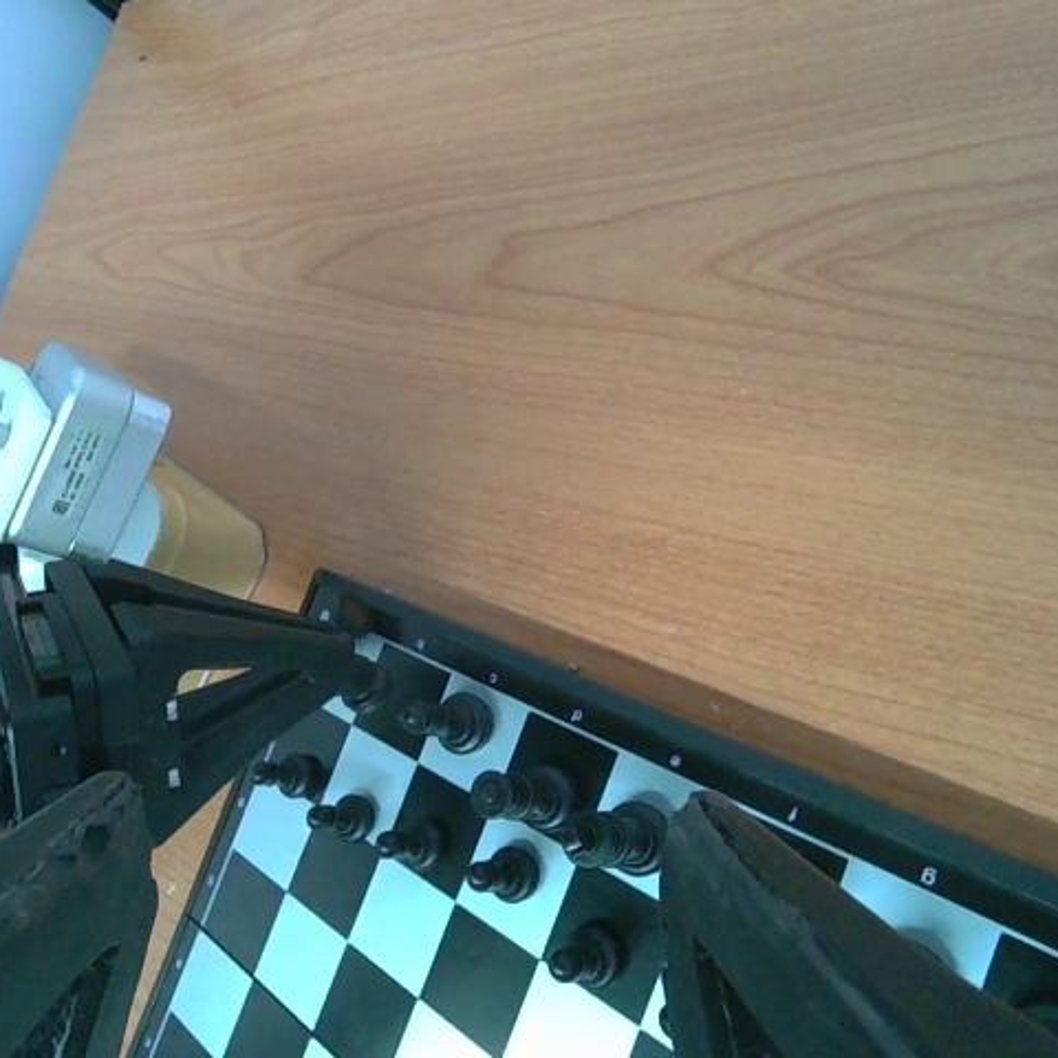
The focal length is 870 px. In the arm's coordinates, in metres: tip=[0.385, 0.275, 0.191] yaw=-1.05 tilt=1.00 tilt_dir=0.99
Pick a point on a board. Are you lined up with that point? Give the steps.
Board: at (318, 948)
Where the gripper would land if lowered vertically: (802, 839)
Offset right in the image ≈ -0.155 m
Offset up in the image ≈ -0.033 m
Image right, in the arm's axes = (cos(yaw), sin(yaw)) = (cos(-1.05), sin(-1.05)) = (0.498, -0.867)
Image up, in the arm's axes = (-sin(yaw), cos(yaw)) = (0.867, 0.498)
Move = offset right · image right + offset up · image up = -0.155 · (0.498, -0.867) + (-0.033) · (0.867, 0.498) = (-0.106, 0.118) m
New position = tip + move = (0.385, 0.275) + (-0.106, 0.118) = (0.279, 0.393) m
Length of the move = √((-0.106)² + 0.118²) = 0.159 m
Lined up (within 0.02 m)? 0.159 ≥ 0.02, so no
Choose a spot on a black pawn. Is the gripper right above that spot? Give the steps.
Black pawn: at (508, 876)
Where the gripper would land if lowered vertically: (802, 839)
Offset right in the image ≈ -0.076 m
Offset up in the image ≈ -0.010 m
Image right, in the arm's axes = (cos(yaw), sin(yaw)) = (cos(-1.05), sin(-1.05)) = (0.498, -0.867)
Image up, in the arm's axes = (-sin(yaw), cos(yaw)) = (0.867, 0.498)
Move = offset right · image right + offset up · image up = -0.076 · (0.498, -0.867) + (-0.010) · (0.867, 0.498) = (-0.047, 0.061) m
New position = tip + move = (0.385, 0.275) + (-0.047, 0.061) = (0.338, 0.336) m
Length of the move = √((-0.047)² + 0.061²) = 0.077 m
Lined up (within 0.02 m)? 0.077 ≥ 0.02, so no
